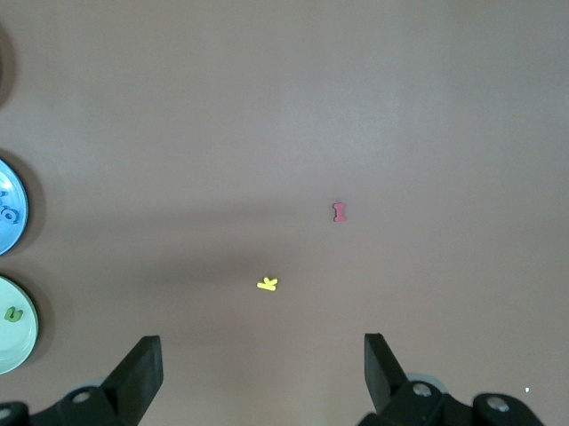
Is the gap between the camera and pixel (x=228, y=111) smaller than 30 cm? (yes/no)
no
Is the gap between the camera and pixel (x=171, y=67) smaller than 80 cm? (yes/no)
yes
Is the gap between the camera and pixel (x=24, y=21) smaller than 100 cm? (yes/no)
yes
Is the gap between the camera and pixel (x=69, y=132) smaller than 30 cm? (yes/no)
no
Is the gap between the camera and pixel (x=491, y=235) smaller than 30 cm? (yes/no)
no
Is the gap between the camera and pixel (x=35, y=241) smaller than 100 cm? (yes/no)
yes
